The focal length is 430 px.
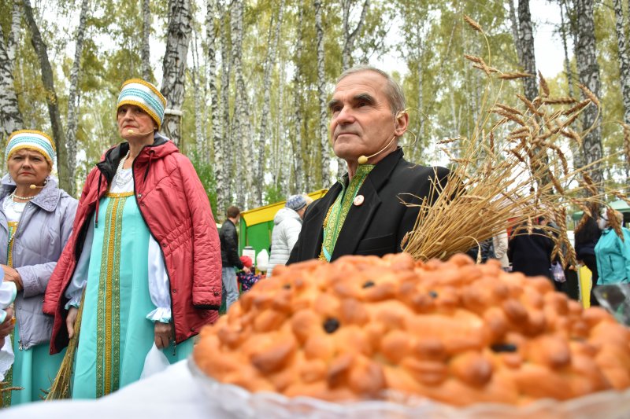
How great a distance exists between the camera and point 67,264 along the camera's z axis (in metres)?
2.74

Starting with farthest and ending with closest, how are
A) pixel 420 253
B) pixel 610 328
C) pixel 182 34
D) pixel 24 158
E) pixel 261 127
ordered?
pixel 261 127 > pixel 182 34 > pixel 24 158 > pixel 420 253 > pixel 610 328

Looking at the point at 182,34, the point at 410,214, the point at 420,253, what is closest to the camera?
the point at 420,253

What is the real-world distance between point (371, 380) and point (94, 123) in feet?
128

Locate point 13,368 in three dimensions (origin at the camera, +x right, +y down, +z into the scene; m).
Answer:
(-1.98, 1.05, 2.82)

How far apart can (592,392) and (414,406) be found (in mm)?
218

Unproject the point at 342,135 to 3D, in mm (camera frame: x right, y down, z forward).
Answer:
(117, -309, 1791)

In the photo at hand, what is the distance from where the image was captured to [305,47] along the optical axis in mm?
20484

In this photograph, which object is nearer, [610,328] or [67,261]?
[610,328]

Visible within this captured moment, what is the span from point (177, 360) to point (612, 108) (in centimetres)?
2986

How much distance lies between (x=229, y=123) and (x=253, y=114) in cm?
1193

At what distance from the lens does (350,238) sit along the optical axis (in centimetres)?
166

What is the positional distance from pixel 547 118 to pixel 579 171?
14 cm

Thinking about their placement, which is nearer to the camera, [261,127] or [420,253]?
[420,253]

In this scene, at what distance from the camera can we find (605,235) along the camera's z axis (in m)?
5.87

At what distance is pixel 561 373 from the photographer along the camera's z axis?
50cm

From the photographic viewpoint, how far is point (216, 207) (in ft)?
45.3

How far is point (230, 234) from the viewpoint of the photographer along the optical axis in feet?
23.5

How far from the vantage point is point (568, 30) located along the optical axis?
16.1 meters

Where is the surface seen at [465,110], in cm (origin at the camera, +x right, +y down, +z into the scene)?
(1046, -688, 2978)

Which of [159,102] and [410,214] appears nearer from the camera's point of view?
[410,214]

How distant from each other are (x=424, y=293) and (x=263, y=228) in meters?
9.70

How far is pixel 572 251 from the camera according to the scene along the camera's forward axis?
1065mm
